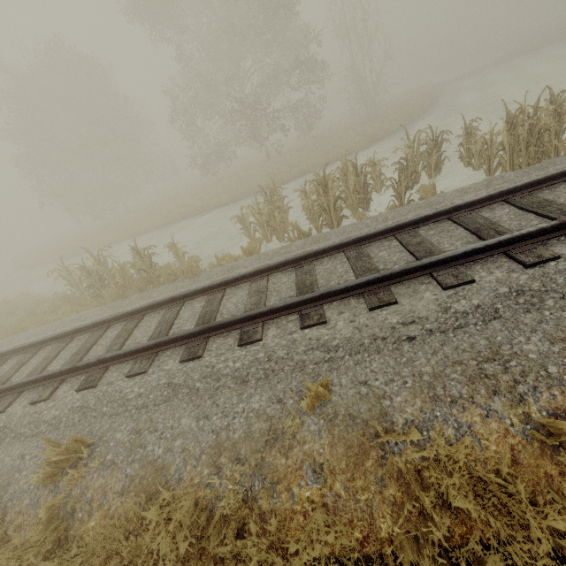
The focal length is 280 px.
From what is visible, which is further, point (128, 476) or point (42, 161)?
point (42, 161)

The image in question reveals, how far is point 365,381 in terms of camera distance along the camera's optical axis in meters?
3.19

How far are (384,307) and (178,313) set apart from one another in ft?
13.4

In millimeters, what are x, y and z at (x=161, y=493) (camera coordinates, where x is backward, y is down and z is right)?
(-2939, 2191, -1263)

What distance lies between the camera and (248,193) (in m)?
18.5

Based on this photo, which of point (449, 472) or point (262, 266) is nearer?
point (449, 472)

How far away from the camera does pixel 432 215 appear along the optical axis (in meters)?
5.23

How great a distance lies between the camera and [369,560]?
2.40 meters

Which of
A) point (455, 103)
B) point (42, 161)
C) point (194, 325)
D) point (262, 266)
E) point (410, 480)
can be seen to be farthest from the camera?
point (42, 161)

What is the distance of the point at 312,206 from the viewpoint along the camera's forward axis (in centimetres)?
838

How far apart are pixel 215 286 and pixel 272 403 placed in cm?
329

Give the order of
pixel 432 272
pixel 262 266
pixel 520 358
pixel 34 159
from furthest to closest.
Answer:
pixel 34 159 → pixel 262 266 → pixel 432 272 → pixel 520 358

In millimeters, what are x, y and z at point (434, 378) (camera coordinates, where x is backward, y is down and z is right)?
(-2939, 987, 1575)

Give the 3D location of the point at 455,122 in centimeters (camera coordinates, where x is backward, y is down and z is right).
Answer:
(-1567, -889, 957)

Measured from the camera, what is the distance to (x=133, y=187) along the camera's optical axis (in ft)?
110

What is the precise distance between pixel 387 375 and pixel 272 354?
1519 millimetres

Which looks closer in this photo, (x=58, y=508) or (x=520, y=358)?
(x=520, y=358)

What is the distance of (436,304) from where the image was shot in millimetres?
3605

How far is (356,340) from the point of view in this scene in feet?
12.0

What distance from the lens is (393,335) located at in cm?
353

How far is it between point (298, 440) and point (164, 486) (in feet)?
5.19

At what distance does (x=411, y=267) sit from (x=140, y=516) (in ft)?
14.2
